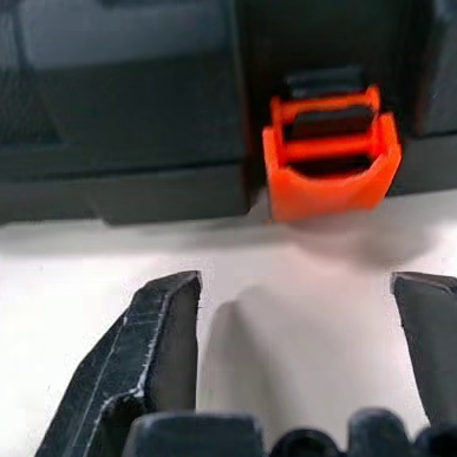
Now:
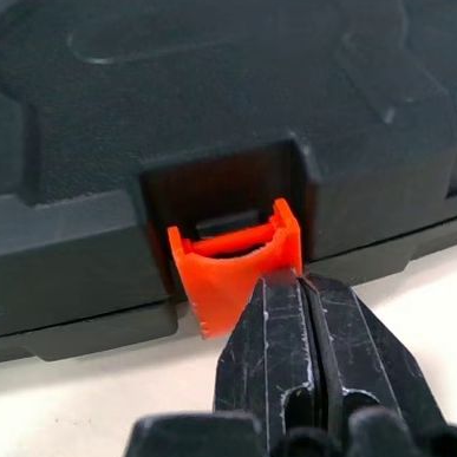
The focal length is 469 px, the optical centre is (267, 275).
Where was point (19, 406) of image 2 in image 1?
[75, 267]
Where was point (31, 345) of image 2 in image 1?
[95, 197]
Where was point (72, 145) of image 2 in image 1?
out of view
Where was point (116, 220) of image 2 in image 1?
[203, 37]
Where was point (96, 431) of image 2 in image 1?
hidden
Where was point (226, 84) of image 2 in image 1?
out of view
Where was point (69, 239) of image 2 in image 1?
[148, 53]
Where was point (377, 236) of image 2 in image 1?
out of view
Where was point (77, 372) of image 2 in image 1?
[137, 241]
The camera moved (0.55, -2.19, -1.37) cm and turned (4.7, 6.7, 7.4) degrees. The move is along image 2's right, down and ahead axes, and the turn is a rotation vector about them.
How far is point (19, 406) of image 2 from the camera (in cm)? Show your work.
Match in image 1: (75, 267)
Lens distortion: small
Corrected for the turn = (75, 267) rotated by (-4.7, -6.7, -7.4) degrees = (10, 336)
Parallax in y = 336 - 406 = -70 px
Pixels from centre = 336 - 275 = 61 px
Depth = (focal length * move down - pixels from centre * move ahead) / parallax = (469 * (-2.19) - 61 * (-1.37)) / (-70) = (-1027.11 - (-83.57)) / (-70) = -943.54 / (-70) = 13.5 cm
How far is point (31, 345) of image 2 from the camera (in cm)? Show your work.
Match in image 1: (95, 197)
Lens distortion: small
Corrected for the turn = (95, 197) rotated by (-4.7, -6.7, -7.4) degrees = (25, 260)
Parallax in y = 260 - 345 = -85 px
Pixels from centre = 260 - 275 = -15 px
Depth = (focal length * move down - pixels from centre * move ahead) / parallax = (469 * (-2.19) - (-15) * (-1.37)) / (-85) = (-1027.11 - 20.55) / (-85) = -1047.66 / (-85) = 12.3 cm
